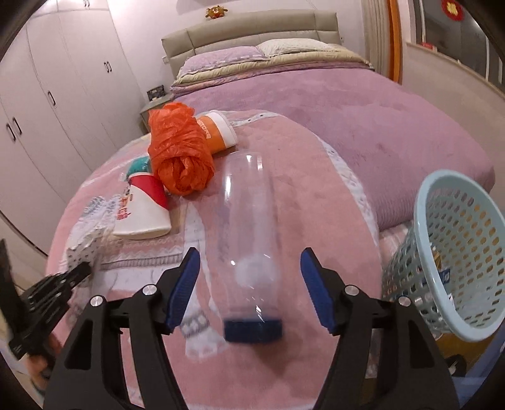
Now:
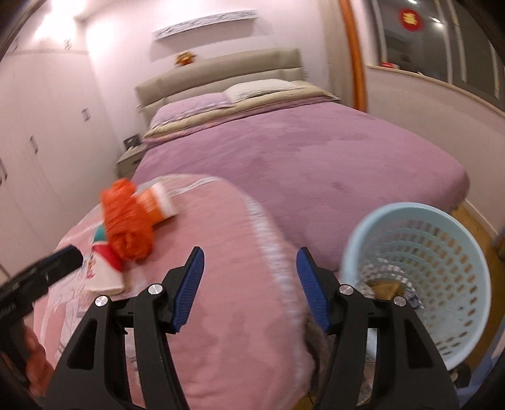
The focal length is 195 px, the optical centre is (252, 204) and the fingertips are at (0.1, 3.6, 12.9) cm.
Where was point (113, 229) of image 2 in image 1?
[165, 153]
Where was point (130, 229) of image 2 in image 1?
[189, 153]
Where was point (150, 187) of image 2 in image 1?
[206, 115]
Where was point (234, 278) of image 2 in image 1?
[322, 214]
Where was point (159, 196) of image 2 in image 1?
[219, 123]
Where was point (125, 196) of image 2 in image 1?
[183, 115]
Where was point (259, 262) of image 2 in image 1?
[347, 199]
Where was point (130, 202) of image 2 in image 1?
[190, 122]
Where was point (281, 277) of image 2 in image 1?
[368, 218]
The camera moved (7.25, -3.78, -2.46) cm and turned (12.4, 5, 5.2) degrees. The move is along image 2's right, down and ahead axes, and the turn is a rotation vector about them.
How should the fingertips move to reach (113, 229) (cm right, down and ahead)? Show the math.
In image 1: (165, 153)
Lens distortion: too large to triangulate
Depth by eye ≈ 20.9 cm
Right of the camera ≈ -18.3 cm
Down from the camera ≈ 3.2 cm
Offset = (right, down, depth) − fingertips = (-18.3, 3.2, 20.9) − (0.1, 3.6, 12.9) = (-18.4, -0.4, 8.0) cm
Would the fingertips close on that exact spot? no
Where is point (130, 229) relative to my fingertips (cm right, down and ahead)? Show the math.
In image 1: (189, 153)
Lens distortion: too large to triangulate
Depth by eye ≈ 21.3 cm
Right of the camera ≈ -15.5 cm
Down from the camera ≈ 3.2 cm
Offset = (right, down, depth) − fingertips = (-15.5, 3.2, 21.3) − (0.1, 3.6, 12.9) = (-15.6, -0.4, 8.4) cm
Would the fingertips close on that exact spot? no
